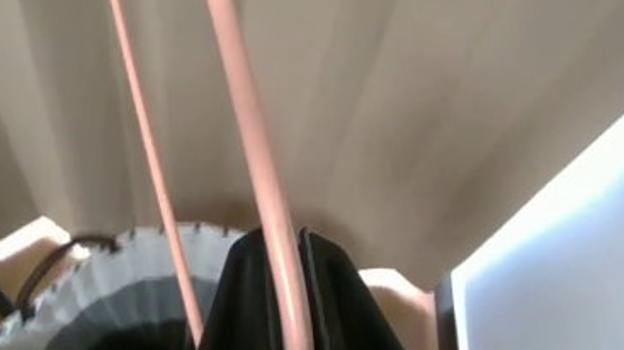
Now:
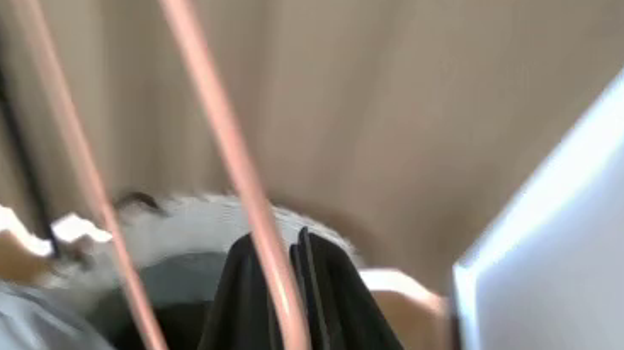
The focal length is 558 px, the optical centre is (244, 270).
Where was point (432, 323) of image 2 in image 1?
[424, 327]
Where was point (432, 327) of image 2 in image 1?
[424, 330]
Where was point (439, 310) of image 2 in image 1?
[431, 314]
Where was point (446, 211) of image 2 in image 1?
[441, 214]
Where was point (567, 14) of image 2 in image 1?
[591, 14]
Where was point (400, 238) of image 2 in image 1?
[390, 239]
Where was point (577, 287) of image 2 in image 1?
[583, 312]
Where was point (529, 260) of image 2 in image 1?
[530, 272]
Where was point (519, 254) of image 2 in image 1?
[519, 263]
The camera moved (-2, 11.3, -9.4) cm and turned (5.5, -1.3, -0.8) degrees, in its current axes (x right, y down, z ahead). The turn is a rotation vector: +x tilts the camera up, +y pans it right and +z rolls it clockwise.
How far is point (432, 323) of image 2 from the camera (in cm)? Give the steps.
Match in image 1: (424, 327)
Lens distortion: small
Corrected for the turn = (424, 327) rotated by (-5.5, 1.3, 0.8) degrees = (440, 385)
Shift in y = 385 - 323 = 62 px
Pixels from centre = 385 - 270 = 115 px
Depth = (focal length * move down - pixels from centre * move ahead) / shift = (558 * 11.3 - 115 * (-9.4)) / 62 = (6305.4 - (-1081)) / 62 = 7386.4 / 62 = 119.1 cm
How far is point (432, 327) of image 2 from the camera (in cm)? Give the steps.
Match in image 1: (424, 330)
Lens distortion: small
Corrected for the turn = (424, 330) rotated by (-5.5, 1.3, 0.8) degrees = (440, 388)
Shift in y = 388 - 327 = 61 px
Pixels from centre = 388 - 270 = 118 px
Depth = (focal length * move down - pixels from centre * move ahead) / shift = (558 * 11.3 - 118 * (-9.4)) / 61 = (6305.4 - (-1109.2)) / 61 = 7414.6 / 61 = 121.6 cm
